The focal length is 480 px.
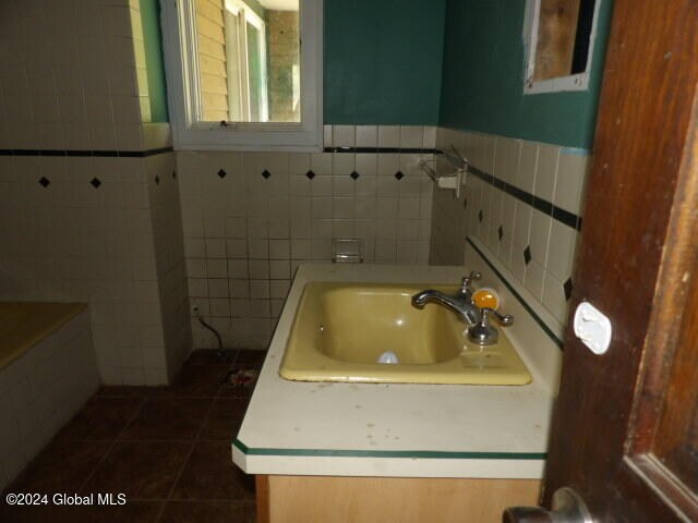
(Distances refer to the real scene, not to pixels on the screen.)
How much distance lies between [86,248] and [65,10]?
3.35ft

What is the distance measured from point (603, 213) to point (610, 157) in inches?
1.8

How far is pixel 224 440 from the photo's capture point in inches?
80.7

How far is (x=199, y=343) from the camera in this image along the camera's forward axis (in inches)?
111

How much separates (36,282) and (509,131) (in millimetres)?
2245

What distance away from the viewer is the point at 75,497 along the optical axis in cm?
172

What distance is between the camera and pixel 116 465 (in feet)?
6.17

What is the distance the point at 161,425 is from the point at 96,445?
26 centimetres

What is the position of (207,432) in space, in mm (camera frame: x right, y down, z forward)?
(-617, 746, 2104)

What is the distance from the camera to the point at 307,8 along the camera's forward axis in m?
2.32

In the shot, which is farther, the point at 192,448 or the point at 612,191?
the point at 192,448

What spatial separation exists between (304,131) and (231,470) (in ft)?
5.34

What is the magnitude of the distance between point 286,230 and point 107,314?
0.98m

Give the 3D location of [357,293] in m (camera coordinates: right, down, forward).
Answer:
(0.02, 0.09, 1.40)

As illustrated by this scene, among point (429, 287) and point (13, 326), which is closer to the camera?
point (429, 287)

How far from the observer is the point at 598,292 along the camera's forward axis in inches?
16.4

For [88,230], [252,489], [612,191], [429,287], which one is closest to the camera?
[612,191]

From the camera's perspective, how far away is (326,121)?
249 cm

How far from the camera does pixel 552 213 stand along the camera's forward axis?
93 centimetres

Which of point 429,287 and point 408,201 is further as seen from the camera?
point 408,201

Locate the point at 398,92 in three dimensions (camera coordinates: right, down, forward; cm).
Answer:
(25, -86, 245)

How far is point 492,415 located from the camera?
83 centimetres

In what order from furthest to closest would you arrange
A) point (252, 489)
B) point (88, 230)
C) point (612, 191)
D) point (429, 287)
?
point (88, 230) > point (252, 489) > point (429, 287) > point (612, 191)
